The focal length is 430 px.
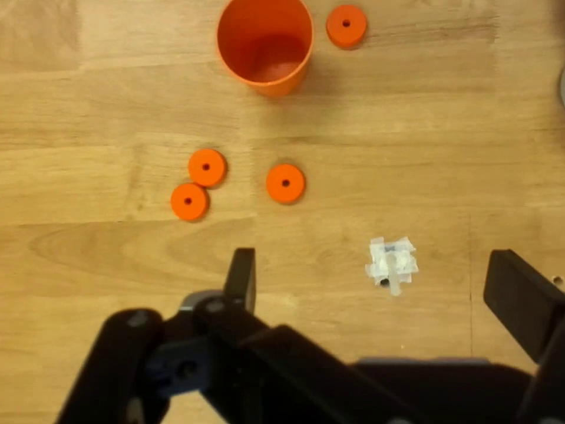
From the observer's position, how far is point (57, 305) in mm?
449

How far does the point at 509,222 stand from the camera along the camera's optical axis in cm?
40.1

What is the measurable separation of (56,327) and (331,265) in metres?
0.291

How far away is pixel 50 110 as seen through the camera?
0.439 metres

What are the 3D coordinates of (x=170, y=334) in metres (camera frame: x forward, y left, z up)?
(0.112, 0.029, -0.032)

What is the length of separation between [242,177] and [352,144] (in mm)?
111

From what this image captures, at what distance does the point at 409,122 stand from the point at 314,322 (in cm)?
21.3

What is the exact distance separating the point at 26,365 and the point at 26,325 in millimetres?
42

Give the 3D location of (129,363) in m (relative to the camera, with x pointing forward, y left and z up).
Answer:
(0.093, 0.033, -0.032)

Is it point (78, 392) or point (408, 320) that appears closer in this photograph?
point (78, 392)

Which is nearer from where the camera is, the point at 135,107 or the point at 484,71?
the point at 484,71

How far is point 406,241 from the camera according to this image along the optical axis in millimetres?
411

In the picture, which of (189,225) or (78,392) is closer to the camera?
(78,392)

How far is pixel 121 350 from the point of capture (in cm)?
9.7

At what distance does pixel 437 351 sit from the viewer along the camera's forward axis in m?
0.412

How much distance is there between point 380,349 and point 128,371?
36.5 centimetres

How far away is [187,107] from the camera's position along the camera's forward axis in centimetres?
42.6

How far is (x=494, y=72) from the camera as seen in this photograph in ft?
1.299

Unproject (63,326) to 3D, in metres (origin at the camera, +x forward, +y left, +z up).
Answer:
(0.449, 0.226, -0.118)

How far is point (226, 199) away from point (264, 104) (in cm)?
9.9

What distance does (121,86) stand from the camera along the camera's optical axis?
43.1 centimetres
